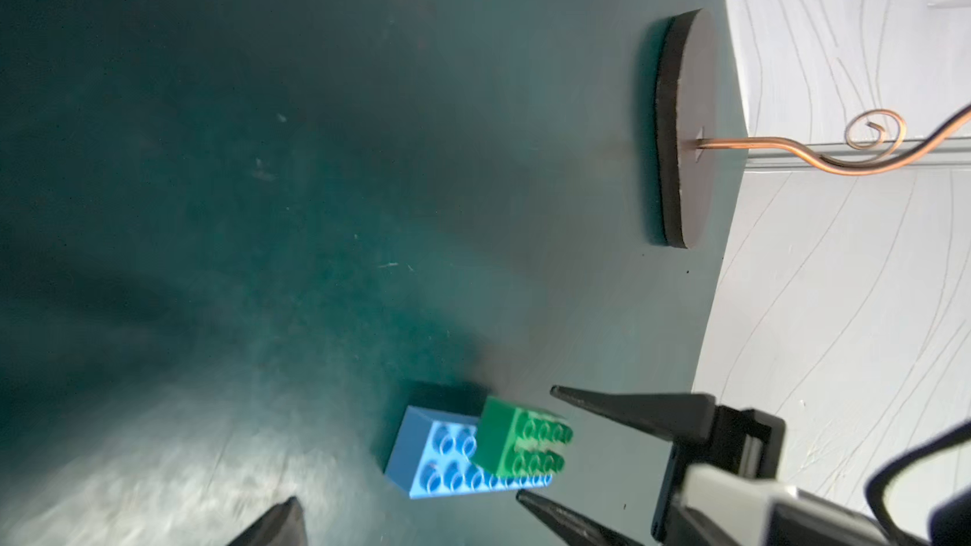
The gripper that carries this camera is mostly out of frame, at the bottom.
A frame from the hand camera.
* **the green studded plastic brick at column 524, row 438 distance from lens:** 18.8 centimetres
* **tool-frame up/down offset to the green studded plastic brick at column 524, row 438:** down by 4.7 centimetres
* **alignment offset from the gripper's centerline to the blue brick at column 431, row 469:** left by 2.5 centimetres, down by 4.7 centimetres
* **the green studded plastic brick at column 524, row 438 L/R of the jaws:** right
